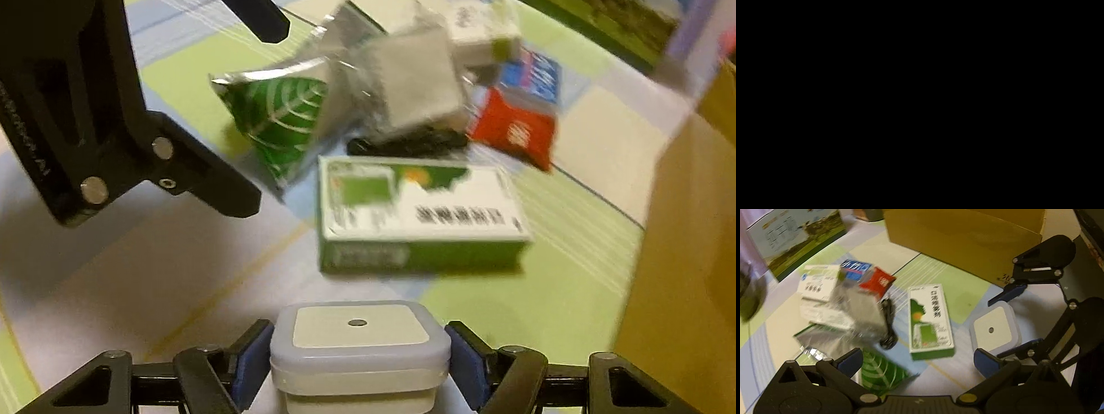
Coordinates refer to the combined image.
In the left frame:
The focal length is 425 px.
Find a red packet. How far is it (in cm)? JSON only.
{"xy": [516, 129], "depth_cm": 28.1}
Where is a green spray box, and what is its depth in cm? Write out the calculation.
Pixel: (420, 214)
Edge pixels: (424, 158), (424, 273)
Apparent size = 273 - 158 = 115 px
True size ≈ 6.2 cm
Depth = focal length * true size / apparent size = 425 * 6.2 / 115 = 22.9 cm
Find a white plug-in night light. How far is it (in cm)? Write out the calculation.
Pixel: (358, 360)
Edge pixels: (270, 364), (450, 357)
Apparent size = sqrt((450 - 270)^2 + (364 - 357)^2) = 180 px
True size ≈ 4.9 cm
Depth = focal length * true size / apparent size = 425 * 4.9 / 180 = 11.6 cm
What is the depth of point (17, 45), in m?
0.070
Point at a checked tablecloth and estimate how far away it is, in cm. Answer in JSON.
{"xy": [135, 290], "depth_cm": 19.3}
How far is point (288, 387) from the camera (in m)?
0.110
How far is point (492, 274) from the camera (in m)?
0.228
